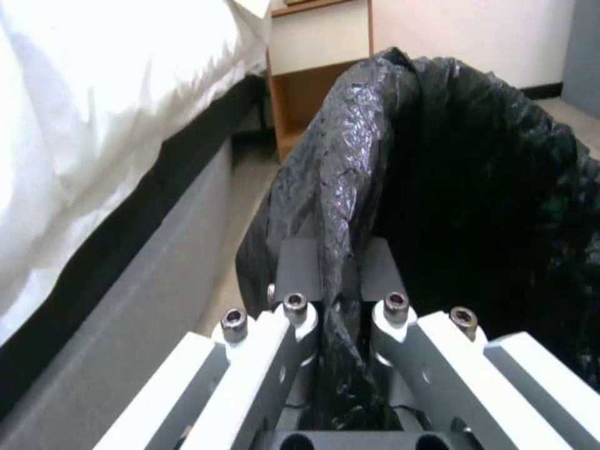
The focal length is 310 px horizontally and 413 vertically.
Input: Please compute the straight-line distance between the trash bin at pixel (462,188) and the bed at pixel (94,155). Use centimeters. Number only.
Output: 40.3
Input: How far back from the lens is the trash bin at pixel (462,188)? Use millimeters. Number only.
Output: 196
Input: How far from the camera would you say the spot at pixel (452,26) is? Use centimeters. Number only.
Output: 132.4
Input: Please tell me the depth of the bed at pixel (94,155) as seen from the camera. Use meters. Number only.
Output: 0.375
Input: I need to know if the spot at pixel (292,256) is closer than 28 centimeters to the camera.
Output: yes
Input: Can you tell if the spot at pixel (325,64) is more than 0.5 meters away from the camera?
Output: yes
